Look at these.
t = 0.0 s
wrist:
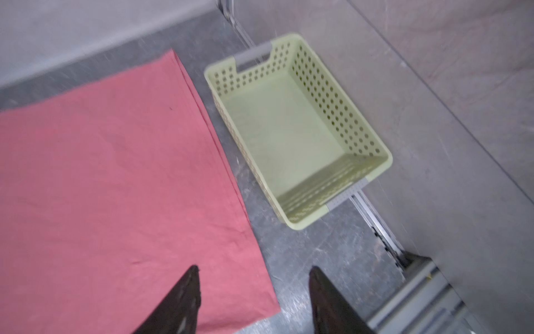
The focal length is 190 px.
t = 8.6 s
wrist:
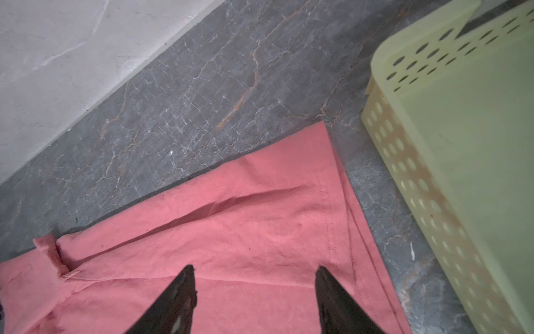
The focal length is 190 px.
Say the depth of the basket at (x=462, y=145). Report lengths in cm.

16.3 centimeters from the camera.

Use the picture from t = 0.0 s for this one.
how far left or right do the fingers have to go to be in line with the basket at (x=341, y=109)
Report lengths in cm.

16.7 centimeters to the right or so.

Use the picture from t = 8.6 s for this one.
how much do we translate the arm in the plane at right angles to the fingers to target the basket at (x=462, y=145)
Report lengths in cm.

18.2 centimeters to the right and 3.0 centimeters up to line up with the basket at (x=462, y=145).

